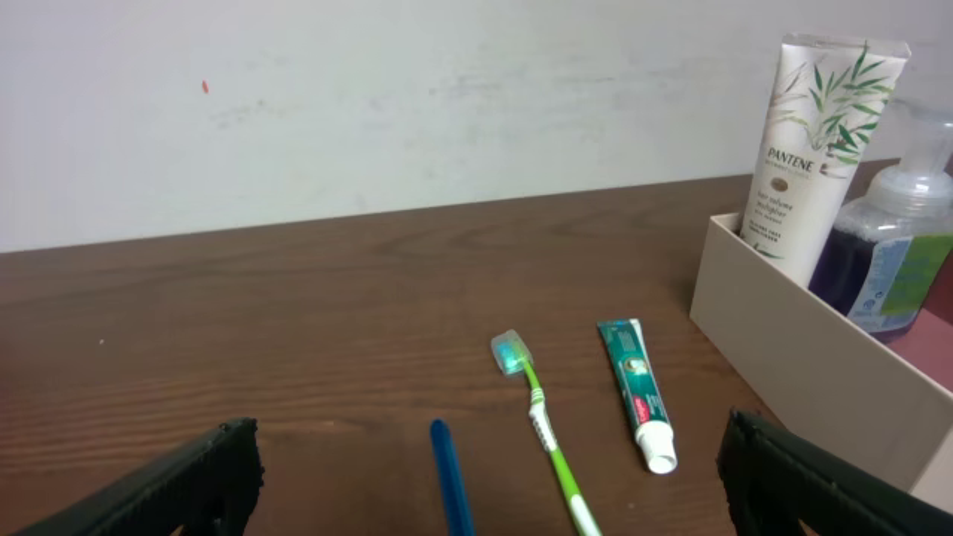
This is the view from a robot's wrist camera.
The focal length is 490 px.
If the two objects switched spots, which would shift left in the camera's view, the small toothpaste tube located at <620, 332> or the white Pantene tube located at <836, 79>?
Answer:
The white Pantene tube
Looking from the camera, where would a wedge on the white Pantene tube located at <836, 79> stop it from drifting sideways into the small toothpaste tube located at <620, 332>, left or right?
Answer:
Left
